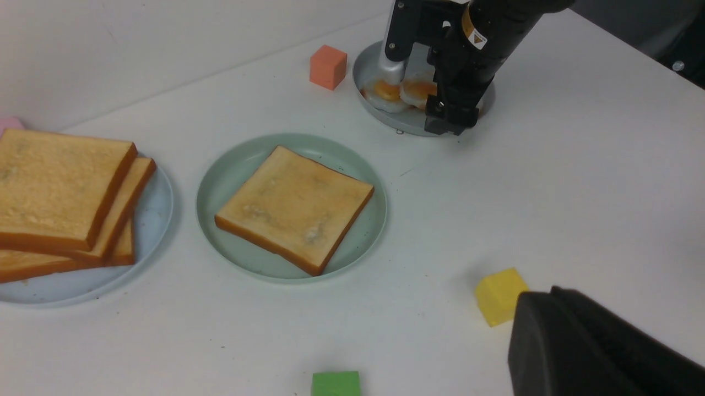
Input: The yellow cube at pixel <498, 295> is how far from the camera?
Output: Around 433 mm.
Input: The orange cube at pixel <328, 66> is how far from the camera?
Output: Around 609 mm.
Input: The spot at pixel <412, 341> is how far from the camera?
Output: Around 435 mm.
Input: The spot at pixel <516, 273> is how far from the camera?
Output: Around 450 mm.
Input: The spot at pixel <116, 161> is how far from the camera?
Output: Around 454 mm.
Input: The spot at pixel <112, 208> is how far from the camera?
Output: Around 441 mm.
